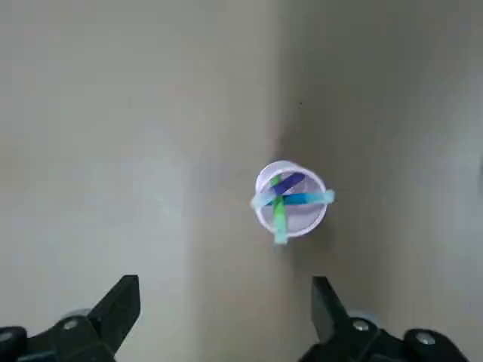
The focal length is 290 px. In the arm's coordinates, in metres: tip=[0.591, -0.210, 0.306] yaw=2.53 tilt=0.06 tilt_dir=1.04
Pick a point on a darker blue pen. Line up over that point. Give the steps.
Darker blue pen: pixel (289, 182)
Where the gripper would land: (239, 181)
Gap right in the image: about 0.071 m
Gap up in the image: about 0.006 m
Image right, in the arm's axes = (cos(yaw), sin(yaw)) = (cos(2.53), sin(2.53)) = (-0.819, 0.574)
Image up, in the arm's axes = (-sin(yaw), cos(yaw)) = (-0.574, -0.819)
Move = gap right * image right + gap up * image up = 0.071 * (-0.819, 0.574) + 0.006 * (-0.574, -0.819) = (-0.062, 0.036) m
Goal = tip + move = (0.591, -0.210) + (-0.062, 0.036) = (0.529, -0.174) m
Length of the move = sqrt((-0.062)^2 + 0.036^2) = 0.072 m
Lined up before moving (within 0.02 m)? 0.072 >= 0.02, so no
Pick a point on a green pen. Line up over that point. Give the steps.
Green pen: pixel (280, 219)
Where the gripper would land: (239, 181)
Gap right in the image: about 0.053 m
Gap up in the image: about -0.035 m
Image right, in the arm's axes = (cos(yaw), sin(yaw)) = (cos(2.53), sin(2.53)) = (-0.819, 0.574)
Image up, in the arm's axes = (-sin(yaw), cos(yaw)) = (-0.574, -0.819)
Move = gap right * image right + gap up * image up = 0.053 * (-0.819, 0.574) + (-0.035) * (-0.574, -0.819) = (-0.023, 0.059) m
Goal = tip + move = (0.591, -0.210) + (-0.023, 0.059) = (0.568, -0.151) m
Length of the move = sqrt((-0.023)^2 + 0.059^2) = 0.063 m
Lined up before moving (within 0.02 m)? 0.063 >= 0.02, so no
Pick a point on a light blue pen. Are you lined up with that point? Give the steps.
Light blue pen: pixel (295, 199)
Where the gripper would land: (239, 181)
Gap right in the image: about 0.074 m
Gap up in the image: about -0.012 m
Image right, in the arm's axes = (cos(yaw), sin(yaw)) = (cos(2.53), sin(2.53)) = (-0.819, 0.574)
Image up, in the arm's axes = (-sin(yaw), cos(yaw)) = (-0.574, -0.819)
Move = gap right * image right + gap up * image up = 0.074 * (-0.819, 0.574) + (-0.012) * (-0.574, -0.819) = (-0.054, 0.052) m
Goal = tip + move = (0.591, -0.210) + (-0.054, 0.052) = (0.537, -0.158) m
Length of the move = sqrt((-0.054)^2 + 0.052^2) = 0.075 m
Lined up (within 0.02 m)? 0.075 >= 0.02, so no
